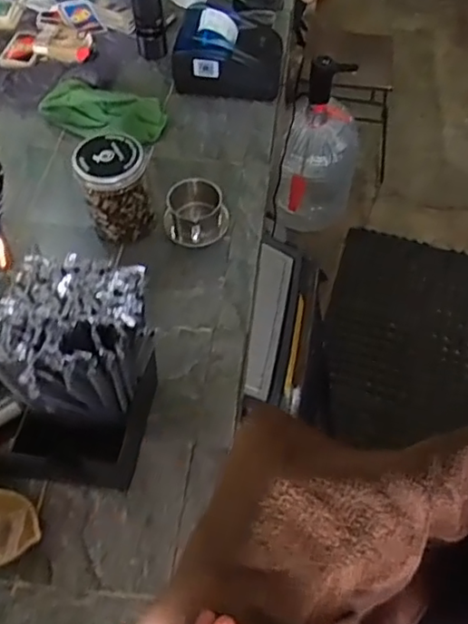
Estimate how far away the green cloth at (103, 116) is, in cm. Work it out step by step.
Edge pixels: (42, 99), (164, 130)
Actual size ≈ 20.3 cm
Apparent size = √((164 − 42)² + (130 − 99)²) = 126 px
Focal length ≈ 600 px
Distance = focal length × actual size ÷ apparent size = 600 × 20.3 ÷ 126 = 96.7 cm
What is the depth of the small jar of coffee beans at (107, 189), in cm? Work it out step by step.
Edge pixels: (101, 134), (128, 244)
Actual size ≈ 15.0 cm
Apparent size = √((128 − 101)² + (244 − 134)²) = 113 px
Distance = focal length × actual size ÷ apparent size = 600 × 15.0 ÷ 113 = 79.6 cm
